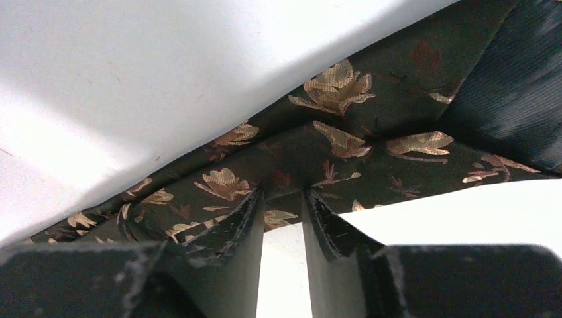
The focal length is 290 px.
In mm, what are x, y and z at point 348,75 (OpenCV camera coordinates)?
(25, -32, 107)

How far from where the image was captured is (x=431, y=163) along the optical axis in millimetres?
117

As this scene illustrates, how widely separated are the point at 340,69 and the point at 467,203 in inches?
3.72

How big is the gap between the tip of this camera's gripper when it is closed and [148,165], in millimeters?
85

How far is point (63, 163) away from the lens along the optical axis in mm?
190

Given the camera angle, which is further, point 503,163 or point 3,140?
point 3,140

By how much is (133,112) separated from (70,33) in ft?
0.144

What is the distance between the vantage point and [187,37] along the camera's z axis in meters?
0.121

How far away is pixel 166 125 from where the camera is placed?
0.496 feet

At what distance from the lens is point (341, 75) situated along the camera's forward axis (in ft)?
0.353

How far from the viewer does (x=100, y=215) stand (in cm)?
20.0

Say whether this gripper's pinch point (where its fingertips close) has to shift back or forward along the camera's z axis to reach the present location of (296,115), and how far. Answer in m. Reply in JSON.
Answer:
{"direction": "back", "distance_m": 0.028}

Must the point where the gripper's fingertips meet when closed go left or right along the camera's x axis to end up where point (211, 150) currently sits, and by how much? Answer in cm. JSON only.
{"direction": "left", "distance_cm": 3.5}

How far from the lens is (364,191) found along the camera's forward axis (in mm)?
139

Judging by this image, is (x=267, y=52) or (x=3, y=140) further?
(x=3, y=140)

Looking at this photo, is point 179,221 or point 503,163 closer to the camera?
point 503,163

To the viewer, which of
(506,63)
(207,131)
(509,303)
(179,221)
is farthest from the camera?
(179,221)

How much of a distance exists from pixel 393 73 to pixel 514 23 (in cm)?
3.6

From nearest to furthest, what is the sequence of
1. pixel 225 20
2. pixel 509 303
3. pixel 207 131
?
pixel 509 303 → pixel 225 20 → pixel 207 131

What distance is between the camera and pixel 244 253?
0.082 meters

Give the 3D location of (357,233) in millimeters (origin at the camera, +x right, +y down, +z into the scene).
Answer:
(22, 22, 86)

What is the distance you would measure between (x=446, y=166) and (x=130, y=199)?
0.570 ft

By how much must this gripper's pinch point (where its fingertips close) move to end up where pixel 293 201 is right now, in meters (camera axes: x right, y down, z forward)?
(0.006, 0.004, 0.002)

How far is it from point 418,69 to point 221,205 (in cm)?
11.8

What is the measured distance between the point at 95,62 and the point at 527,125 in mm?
187

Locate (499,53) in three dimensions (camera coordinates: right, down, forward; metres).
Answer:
(0.069, -0.034, 0.090)

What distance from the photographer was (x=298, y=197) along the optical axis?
0.148 meters
